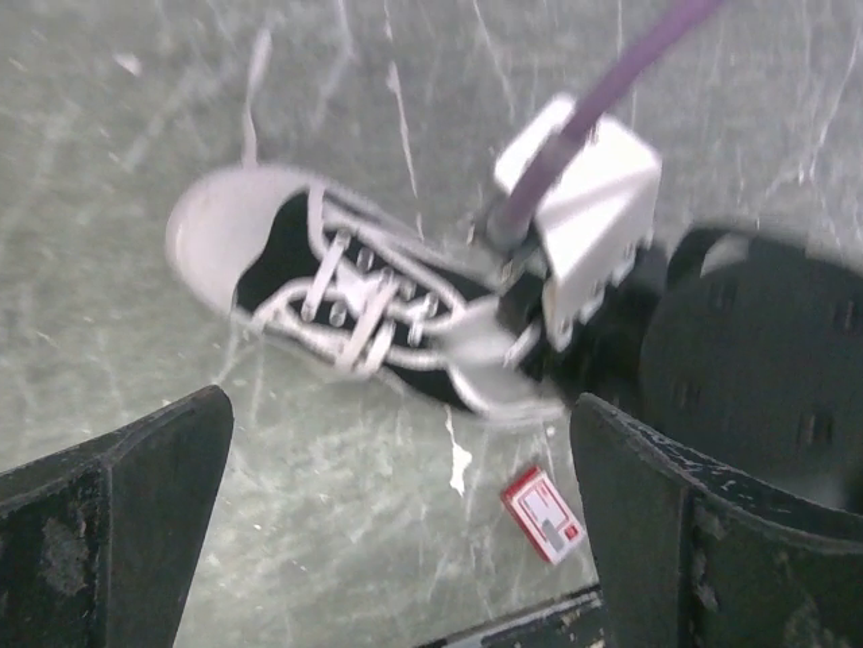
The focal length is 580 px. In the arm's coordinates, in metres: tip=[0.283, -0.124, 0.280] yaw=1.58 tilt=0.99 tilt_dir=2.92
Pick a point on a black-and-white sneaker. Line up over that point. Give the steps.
Black-and-white sneaker: at (291, 255)
Going straight down, the gripper lands at: (287, 376)
Gap right in the picture ~ -0.009 m
Gap up in the picture ~ 0.066 m
Picture right, in the arm's axes = (cos(yaw), sin(yaw)) = (cos(1.58), sin(1.58)) = (-0.009, 1.000)
Picture up, in the arm's axes = (-sin(yaw), cos(yaw)) = (-1.000, -0.009)
Move = gap right * picture right + gap up * picture up = -0.009 * (-0.009, 1.000) + 0.066 * (-1.000, -0.009) = (-0.066, -0.010) m
New position = tip + move = (0.283, -0.124) + (-0.066, -0.010) = (0.217, -0.134) m
Length of the move = sqrt((-0.066)**2 + (-0.010)**2) = 0.067 m
Lined up before moving (within 0.02 m)? 0.067 >= 0.02, so no
